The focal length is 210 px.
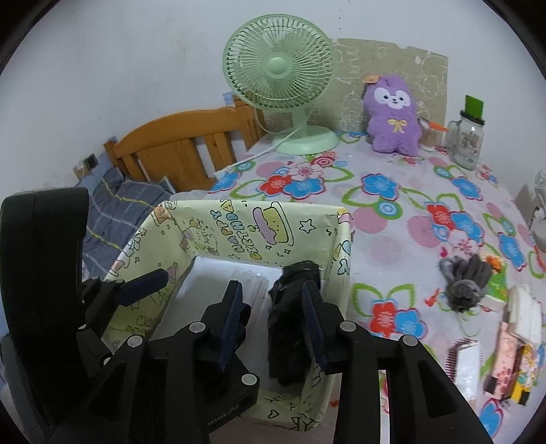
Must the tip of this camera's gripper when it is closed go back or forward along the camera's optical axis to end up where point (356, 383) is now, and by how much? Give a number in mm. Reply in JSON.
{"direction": "back", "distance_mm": 82}

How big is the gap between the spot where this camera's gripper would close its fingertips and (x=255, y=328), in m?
0.08

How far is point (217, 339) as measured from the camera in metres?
0.07

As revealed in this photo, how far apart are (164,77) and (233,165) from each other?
525mm

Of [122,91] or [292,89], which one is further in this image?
[122,91]

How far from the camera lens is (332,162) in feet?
1.33

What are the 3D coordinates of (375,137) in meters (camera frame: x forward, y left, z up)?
(0.407, -0.241, 0.223)

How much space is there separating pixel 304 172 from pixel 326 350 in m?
0.37

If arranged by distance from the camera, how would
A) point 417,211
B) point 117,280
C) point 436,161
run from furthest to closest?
1. point 436,161
2. point 417,211
3. point 117,280

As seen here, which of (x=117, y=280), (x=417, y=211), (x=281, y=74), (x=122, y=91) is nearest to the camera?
(x=117, y=280)

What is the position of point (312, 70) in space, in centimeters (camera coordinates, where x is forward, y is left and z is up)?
(29.1, -7.5, 29.7)

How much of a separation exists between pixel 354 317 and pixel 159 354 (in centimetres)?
18.1

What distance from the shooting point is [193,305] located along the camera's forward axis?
0.21 metres

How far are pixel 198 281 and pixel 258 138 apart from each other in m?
0.51

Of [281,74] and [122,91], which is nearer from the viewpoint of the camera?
[281,74]

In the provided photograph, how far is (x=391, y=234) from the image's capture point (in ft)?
0.82

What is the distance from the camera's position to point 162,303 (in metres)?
0.21

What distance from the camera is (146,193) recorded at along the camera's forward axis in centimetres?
77.5

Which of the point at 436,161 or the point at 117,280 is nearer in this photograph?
the point at 117,280

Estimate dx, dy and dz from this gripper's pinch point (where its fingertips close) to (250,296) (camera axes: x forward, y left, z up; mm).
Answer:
(84, 23, -29)

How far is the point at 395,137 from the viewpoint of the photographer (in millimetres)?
375

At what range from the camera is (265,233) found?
193 mm

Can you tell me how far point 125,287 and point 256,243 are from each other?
128 millimetres

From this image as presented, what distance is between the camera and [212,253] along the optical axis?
244 millimetres

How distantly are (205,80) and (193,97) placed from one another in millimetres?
83

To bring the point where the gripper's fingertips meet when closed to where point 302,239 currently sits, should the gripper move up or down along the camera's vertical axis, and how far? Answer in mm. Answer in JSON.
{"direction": "up", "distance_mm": 32}

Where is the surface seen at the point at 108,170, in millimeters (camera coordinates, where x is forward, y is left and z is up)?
(906, 945, 366)
